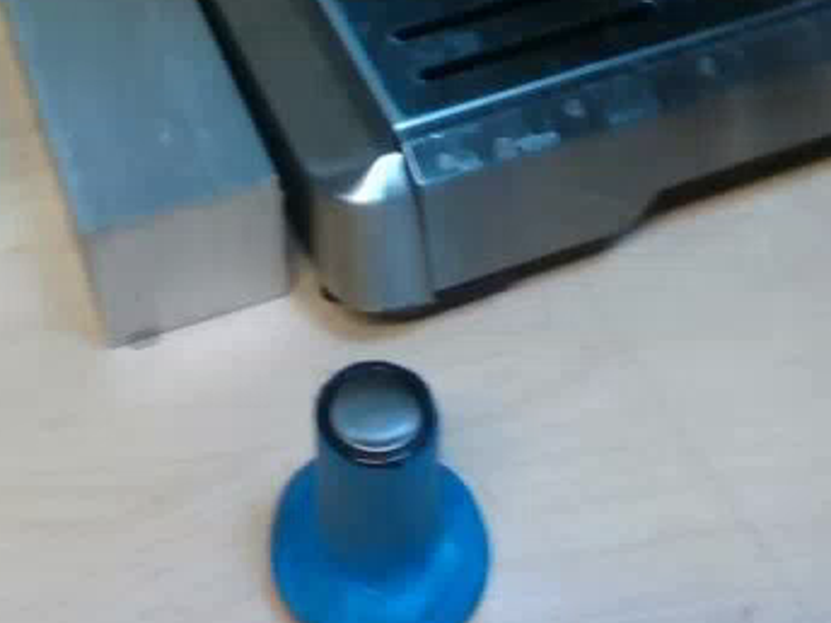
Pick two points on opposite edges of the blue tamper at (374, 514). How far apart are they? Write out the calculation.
True size ~ 4.7 cm
Edge pixels: (272, 558), (461, 478)
Size in the image = sqrt((461 - 272)**2 + (558 - 478)**2) = 205 px
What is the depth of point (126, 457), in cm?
36.8
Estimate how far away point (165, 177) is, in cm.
36.1
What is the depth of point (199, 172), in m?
0.361
